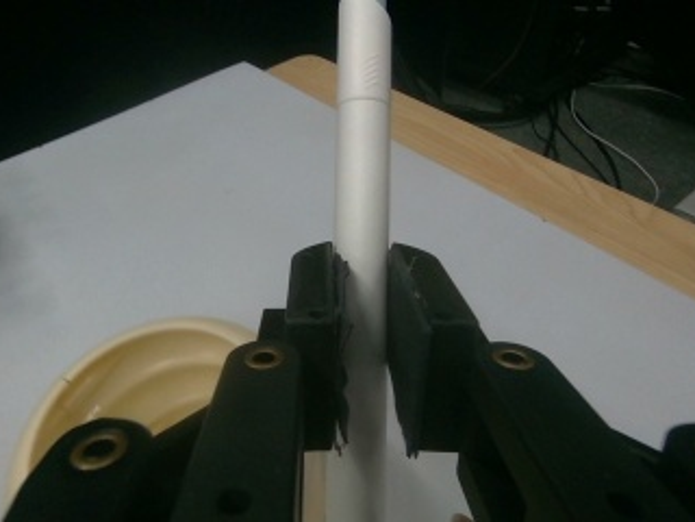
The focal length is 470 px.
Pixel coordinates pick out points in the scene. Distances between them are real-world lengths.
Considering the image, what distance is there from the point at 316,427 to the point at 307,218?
292mm

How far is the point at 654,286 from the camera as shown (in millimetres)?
312

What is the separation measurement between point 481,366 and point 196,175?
0.383 meters

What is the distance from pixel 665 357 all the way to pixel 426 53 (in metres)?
1.440

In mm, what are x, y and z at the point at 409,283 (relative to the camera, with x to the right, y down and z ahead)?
(11, 4, 87)

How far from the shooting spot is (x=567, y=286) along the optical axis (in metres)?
0.313

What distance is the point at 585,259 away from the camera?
0.329 metres

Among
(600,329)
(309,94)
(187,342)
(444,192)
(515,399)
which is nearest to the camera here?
(515,399)

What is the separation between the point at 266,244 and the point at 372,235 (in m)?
0.259

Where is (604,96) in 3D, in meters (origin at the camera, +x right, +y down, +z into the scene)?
(0.893, -0.572, 1.701)

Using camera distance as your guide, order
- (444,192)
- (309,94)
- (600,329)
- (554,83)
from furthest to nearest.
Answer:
(554,83), (309,94), (444,192), (600,329)

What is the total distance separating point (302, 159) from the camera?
1.373 feet

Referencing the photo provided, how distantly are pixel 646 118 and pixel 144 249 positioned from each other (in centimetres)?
174.5

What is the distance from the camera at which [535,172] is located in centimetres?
42.8

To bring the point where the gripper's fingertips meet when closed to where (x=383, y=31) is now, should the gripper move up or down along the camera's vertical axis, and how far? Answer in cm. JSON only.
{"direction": "up", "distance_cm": 5.5}

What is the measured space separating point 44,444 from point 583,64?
191.3 centimetres

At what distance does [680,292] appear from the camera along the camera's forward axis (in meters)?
0.333

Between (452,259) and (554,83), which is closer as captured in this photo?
(452,259)

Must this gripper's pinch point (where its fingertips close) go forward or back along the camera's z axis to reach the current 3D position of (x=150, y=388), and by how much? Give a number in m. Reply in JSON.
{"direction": "forward", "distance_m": 0.084}

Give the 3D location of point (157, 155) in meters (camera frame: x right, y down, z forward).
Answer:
(-0.180, -0.100, 0.434)

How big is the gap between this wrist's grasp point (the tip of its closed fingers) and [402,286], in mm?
26

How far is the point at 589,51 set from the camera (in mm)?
1648

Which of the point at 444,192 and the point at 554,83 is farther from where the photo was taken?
the point at 554,83

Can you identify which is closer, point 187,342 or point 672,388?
point 187,342

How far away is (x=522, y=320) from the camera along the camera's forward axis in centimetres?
29.5

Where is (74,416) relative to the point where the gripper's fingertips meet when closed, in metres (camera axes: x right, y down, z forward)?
(-0.100, 0.050, 0.052)

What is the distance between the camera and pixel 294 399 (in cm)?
6.3
